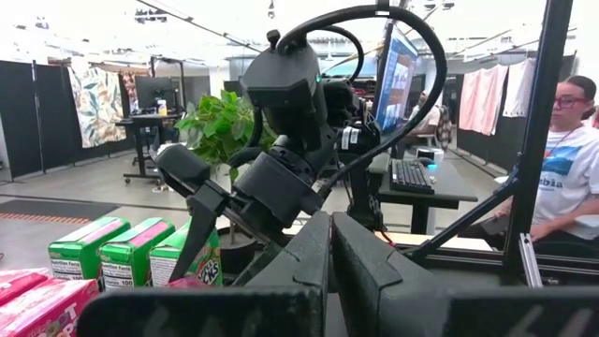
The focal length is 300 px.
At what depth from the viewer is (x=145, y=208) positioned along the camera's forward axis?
3.33 metres

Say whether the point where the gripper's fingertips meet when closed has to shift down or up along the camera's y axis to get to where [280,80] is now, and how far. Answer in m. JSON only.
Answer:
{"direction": "up", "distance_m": 0.090}

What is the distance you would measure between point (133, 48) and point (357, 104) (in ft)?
18.82

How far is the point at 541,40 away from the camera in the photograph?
1.983 feet

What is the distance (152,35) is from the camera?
4.83 meters

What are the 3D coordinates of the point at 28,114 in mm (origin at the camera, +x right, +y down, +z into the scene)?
(-3801, -790, 4165)

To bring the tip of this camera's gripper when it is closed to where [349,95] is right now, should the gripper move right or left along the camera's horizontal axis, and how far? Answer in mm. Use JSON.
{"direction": "right", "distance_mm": 40}

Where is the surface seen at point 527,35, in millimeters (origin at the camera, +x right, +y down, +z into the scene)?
(3291, -1994, 4380)

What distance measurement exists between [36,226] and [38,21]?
132.88 inches

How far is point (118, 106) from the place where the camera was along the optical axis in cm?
540.8

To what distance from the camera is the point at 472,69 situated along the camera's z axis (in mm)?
4986

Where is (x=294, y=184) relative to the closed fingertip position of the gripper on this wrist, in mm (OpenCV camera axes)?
(-16, -9, 125)

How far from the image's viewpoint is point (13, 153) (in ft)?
13.23

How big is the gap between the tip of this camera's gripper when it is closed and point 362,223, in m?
0.70

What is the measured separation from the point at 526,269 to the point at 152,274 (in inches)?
30.12

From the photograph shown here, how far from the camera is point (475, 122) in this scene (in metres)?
5.12

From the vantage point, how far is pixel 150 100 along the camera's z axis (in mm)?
3889

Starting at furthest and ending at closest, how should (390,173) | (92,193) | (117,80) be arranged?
(117,80)
(92,193)
(390,173)

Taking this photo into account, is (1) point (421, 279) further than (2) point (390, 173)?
No

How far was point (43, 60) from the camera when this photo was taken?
14.868 ft

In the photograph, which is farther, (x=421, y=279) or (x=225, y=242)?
(x=225, y=242)

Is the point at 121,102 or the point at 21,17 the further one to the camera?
the point at 121,102

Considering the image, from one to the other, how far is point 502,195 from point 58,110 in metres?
5.74

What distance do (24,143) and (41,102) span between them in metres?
0.63

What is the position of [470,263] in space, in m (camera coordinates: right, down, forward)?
(0.421, 0.231, 0.754)

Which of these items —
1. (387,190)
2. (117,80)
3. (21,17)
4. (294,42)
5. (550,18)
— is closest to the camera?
(294,42)

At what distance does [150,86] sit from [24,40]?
2.21 m
